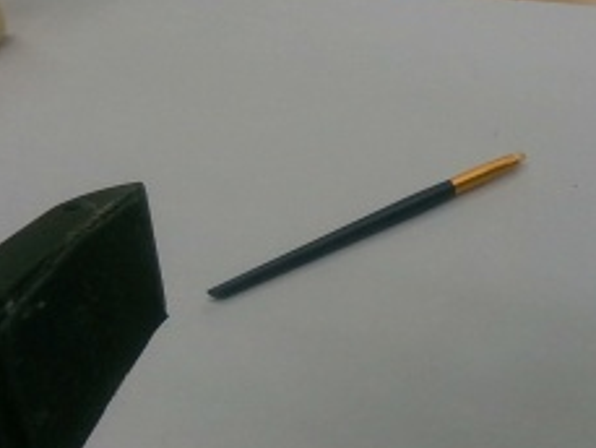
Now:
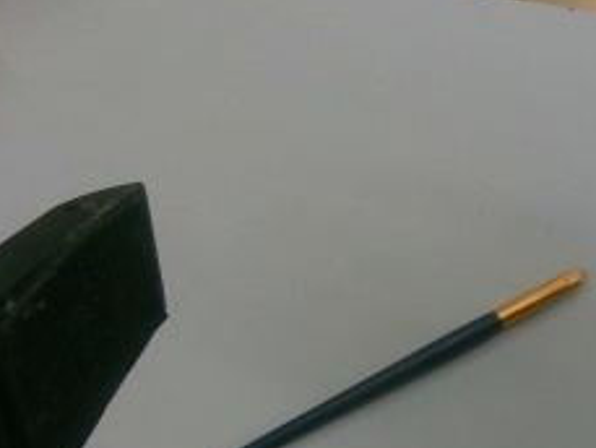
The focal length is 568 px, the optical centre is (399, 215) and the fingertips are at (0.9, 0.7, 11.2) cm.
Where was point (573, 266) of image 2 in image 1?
[515, 152]
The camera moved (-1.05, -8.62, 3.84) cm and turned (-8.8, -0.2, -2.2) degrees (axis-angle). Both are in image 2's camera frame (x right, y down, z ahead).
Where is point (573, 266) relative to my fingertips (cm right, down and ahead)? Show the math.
In image 1: (515, 152)
Lens distortion: small
With the camera's turn undone = (515, 152) rotated by (8.8, 0.2, 2.2) degrees = (525, 66)
Parallax in y = 66 - 266 = -200 px
Pixels from centre = 66 - 215 = -149 px
Depth = (focal length × move down - pixels from centre × move ahead) / parallax = (568 × (-8.62) - (-149) × 3.84) / (-200) = (-4896.16 - (-572.16)) / (-200) = -4324 / (-200) = 21.6 cm
Right of the camera = (x - centre x) × depth / focal length = (573 - 399) × 21.6 / 568 = 6.6 cm
Down from the camera = (y - centre y) × depth / focal length = (266 - 215) × 21.6 / 568 = 1.9 cm
Offset = (right, down, depth) - fingertips = (6.6, 1.9, 21.6) - (0.9, 0.7, 11.2) = (5.7, 1.2, 10.4) cm
Is that point where the fingertips would close? no
